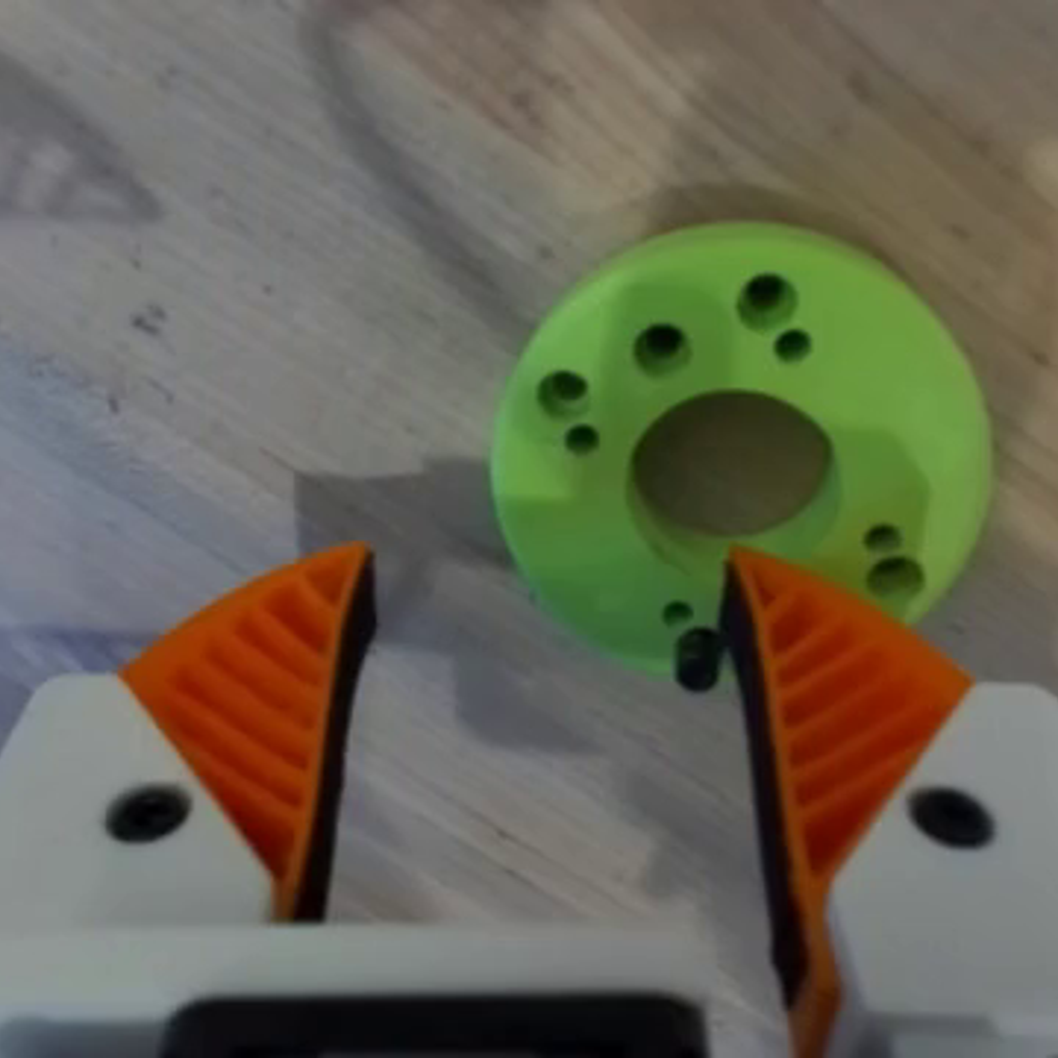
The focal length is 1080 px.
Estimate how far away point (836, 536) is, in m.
0.196
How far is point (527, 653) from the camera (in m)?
0.241
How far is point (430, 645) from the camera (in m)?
0.244
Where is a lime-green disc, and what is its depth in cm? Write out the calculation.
Pixel: (745, 307)
Edges: (491, 486), (978, 388)
Size in pixels = √((978 − 491)² + (486 − 388)²) = 497 px
True size ≈ 8.7 cm
Depth = focal length × true size / size in pixels = 1080 × 8.7 / 497 = 18.9 cm
